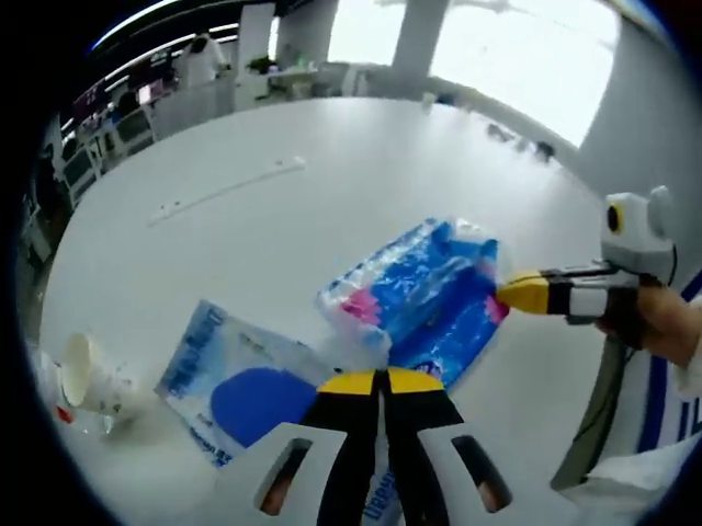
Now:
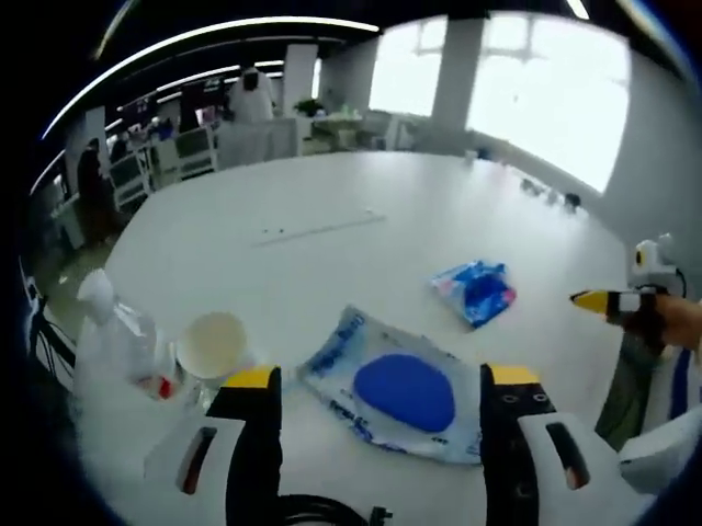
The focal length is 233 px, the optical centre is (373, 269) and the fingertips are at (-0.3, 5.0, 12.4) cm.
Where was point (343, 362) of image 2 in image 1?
[201, 377]
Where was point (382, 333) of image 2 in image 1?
[244, 338]
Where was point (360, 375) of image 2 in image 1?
[215, 396]
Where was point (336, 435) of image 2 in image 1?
[200, 473]
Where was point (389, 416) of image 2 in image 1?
[248, 450]
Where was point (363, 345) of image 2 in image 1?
[223, 355]
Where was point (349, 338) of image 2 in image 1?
[205, 344]
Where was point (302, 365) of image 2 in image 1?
[159, 382]
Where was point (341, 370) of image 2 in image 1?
[199, 389]
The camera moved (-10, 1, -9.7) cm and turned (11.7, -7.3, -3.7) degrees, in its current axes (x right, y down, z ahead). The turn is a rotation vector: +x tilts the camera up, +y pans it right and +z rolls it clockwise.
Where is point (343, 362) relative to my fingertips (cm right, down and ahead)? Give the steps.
In image 1: (201, 377)
Lens distortion: too large to triangulate
Estimated depth ≈ 23.2 cm
Right of the camera ≈ -3.2 cm
Down from the camera ≈ 9.7 cm
Offset = (right, down, depth) - fingertips = (-3.2, 9.7, 23.2) - (-0.3, 5.0, 12.4) = (-2.9, 4.7, 10.8) cm
Between the fingers? no
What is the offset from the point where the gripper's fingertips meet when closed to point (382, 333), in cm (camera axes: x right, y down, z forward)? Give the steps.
In image 1: (244, 338)
Lens distortion: too large to triangulate
Estimated depth ≈ 26.0 cm
Right of the camera ≈ 1.0 cm
Down from the camera ≈ 7.3 cm
Offset = (right, down, depth) - fingertips = (1.0, 7.3, 26.0) - (-0.3, 5.0, 12.4) = (1.3, 2.3, 13.6) cm
Between the fingers? no
